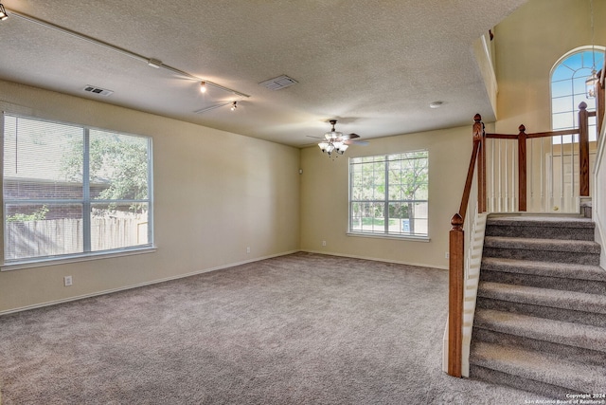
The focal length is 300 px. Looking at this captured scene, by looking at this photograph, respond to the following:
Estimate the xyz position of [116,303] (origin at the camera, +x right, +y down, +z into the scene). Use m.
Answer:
(-2.40, 1.30, 3.86)

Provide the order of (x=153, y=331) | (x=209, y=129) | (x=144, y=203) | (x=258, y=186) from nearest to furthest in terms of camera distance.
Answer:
(x=153, y=331) → (x=144, y=203) → (x=209, y=129) → (x=258, y=186)

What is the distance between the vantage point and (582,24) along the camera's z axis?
4.74m

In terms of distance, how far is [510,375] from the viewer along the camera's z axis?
203 cm

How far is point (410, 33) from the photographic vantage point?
2.49 metres

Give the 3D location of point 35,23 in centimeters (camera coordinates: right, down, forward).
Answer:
(-207, -139, 232)

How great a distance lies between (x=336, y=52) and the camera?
9.18 feet

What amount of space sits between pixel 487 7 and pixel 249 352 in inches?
129

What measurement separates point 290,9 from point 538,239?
2.97 meters

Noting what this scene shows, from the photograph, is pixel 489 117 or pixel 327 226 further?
pixel 327 226

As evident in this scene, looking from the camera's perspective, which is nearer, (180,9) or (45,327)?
(180,9)

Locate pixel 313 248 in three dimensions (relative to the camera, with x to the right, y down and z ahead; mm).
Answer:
(276, 1174, 7570)

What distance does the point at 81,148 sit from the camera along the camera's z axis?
4.13 m

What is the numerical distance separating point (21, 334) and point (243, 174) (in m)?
4.18

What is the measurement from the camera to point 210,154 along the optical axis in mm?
5691

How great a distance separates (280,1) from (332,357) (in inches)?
109

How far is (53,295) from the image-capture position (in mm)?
3832

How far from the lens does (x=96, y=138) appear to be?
4.26m

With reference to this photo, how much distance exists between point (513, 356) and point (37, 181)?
526 cm

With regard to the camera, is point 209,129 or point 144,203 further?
point 209,129

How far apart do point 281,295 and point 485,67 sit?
392 centimetres

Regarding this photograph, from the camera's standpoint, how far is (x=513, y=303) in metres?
2.40

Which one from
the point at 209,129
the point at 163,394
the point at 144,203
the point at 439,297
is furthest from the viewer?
the point at 209,129
